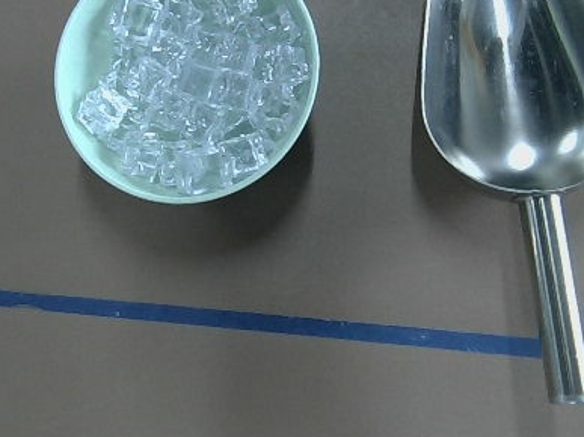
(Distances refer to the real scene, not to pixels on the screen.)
> How far is it from point (x=378, y=353) over to point (x=560, y=195)? Answer in a sentence.
Point (x=378, y=353) and point (x=560, y=195) are 12.3 cm apart.
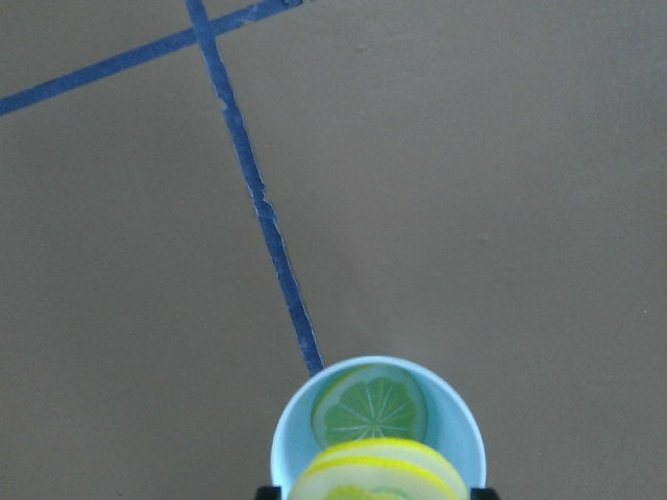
> How far is it from point (x=353, y=135) over to point (x=296, y=466)? Answer in a sentence.
Point (x=353, y=135) and point (x=296, y=466) are 17.3 cm apart.
